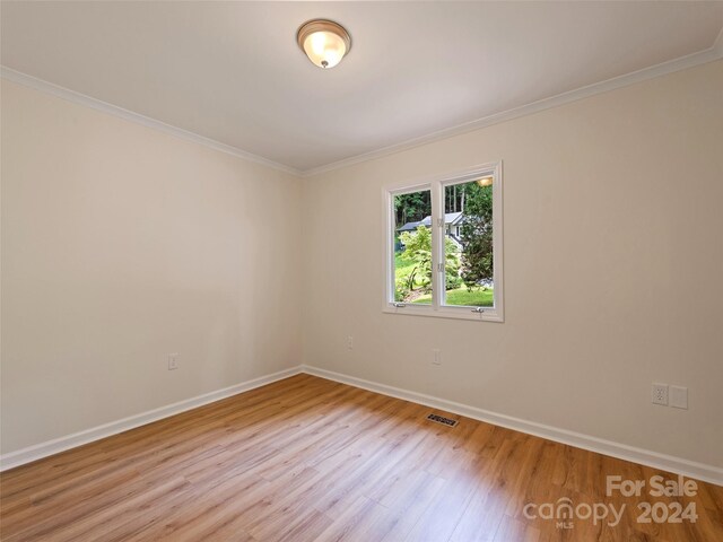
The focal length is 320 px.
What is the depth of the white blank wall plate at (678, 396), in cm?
194.9
